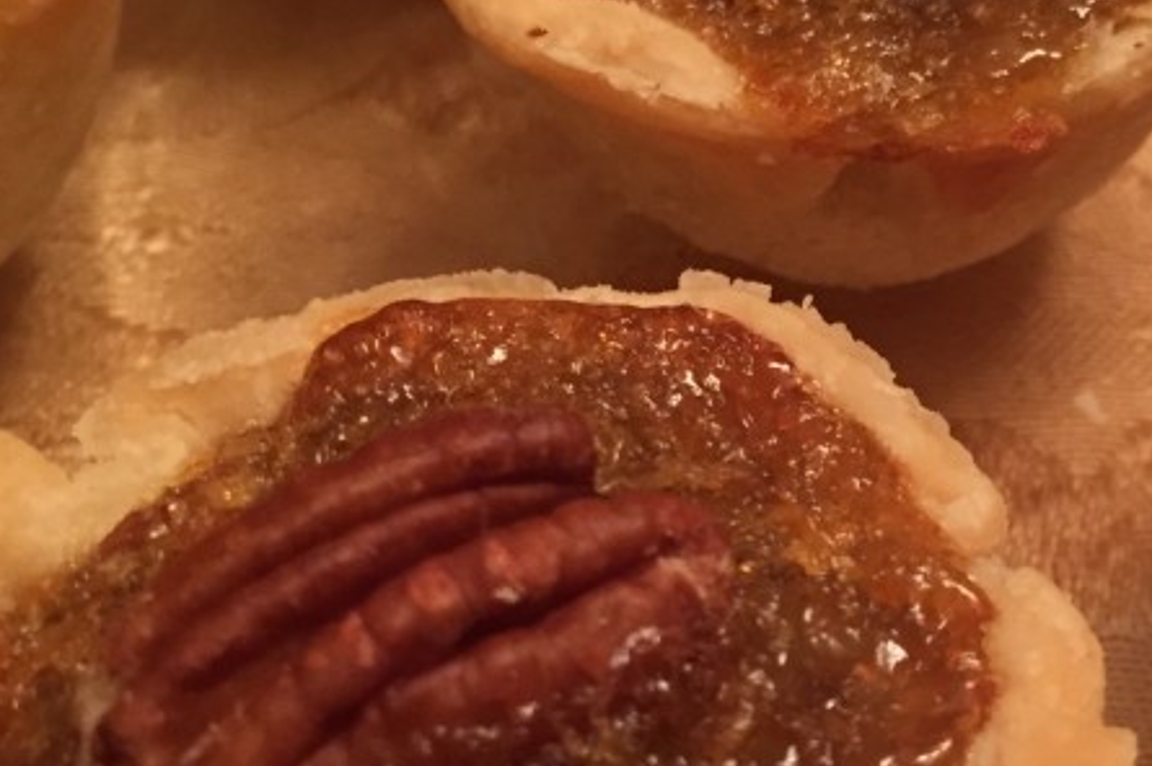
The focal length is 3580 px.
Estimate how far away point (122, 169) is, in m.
0.213
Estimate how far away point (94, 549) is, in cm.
16.7
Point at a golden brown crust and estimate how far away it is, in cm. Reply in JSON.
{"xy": [682, 81], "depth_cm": 18.8}
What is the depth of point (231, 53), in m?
0.219
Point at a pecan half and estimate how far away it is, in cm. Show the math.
Location: (402, 632)
Opposite edges: (94, 754), (705, 511)
Size in pixels = √((705 - 94)² + (754 - 511)²) = 658 px
Actual size ≈ 2.9 cm
Depth = focal length · actual size / size in pixels = 3580 · 2.9 / 658 = 15.8 cm
